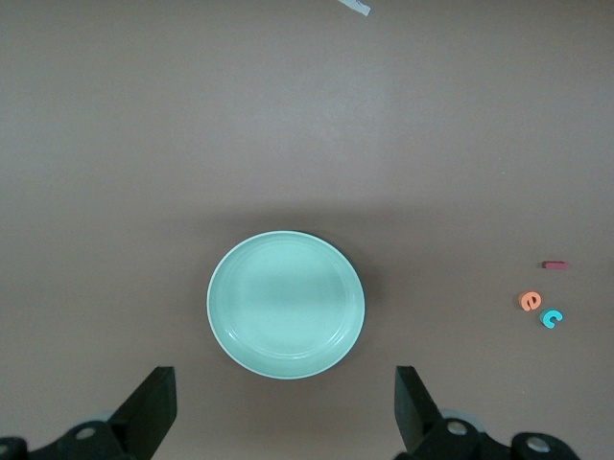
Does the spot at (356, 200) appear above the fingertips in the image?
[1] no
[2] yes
[2] yes

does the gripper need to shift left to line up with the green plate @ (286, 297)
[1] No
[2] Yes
[2] Yes

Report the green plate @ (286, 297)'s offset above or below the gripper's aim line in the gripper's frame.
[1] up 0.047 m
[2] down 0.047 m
[2] down 0.047 m

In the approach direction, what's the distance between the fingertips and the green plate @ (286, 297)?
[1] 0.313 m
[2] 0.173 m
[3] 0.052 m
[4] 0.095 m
[1] 0.313 m

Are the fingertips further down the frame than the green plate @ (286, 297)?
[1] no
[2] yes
[2] yes

